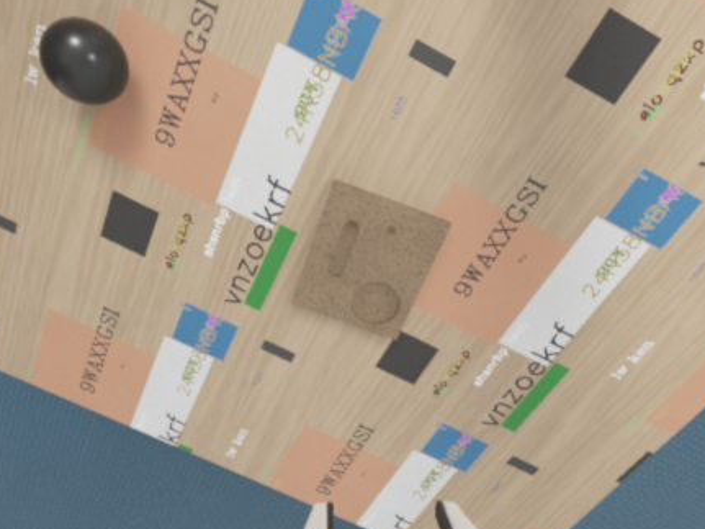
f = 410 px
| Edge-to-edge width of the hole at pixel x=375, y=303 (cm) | 4.3 |
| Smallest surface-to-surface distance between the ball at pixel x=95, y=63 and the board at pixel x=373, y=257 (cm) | 16.9 |
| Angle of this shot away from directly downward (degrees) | 20 |
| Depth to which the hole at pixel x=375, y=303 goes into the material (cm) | 0.6 |
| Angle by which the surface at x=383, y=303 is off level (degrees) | 0 |
